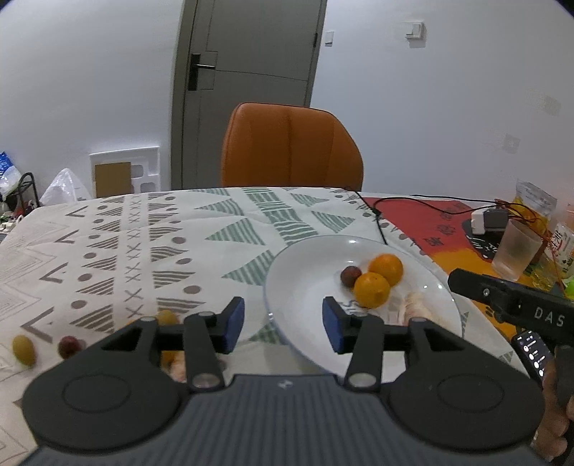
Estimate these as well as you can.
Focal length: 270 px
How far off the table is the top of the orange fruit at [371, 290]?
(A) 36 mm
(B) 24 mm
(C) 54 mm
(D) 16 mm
A
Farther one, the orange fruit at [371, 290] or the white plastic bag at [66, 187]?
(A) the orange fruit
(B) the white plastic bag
B
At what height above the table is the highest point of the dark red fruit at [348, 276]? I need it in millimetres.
28 mm
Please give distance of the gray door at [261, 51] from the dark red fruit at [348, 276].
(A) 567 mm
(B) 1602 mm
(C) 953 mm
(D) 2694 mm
B
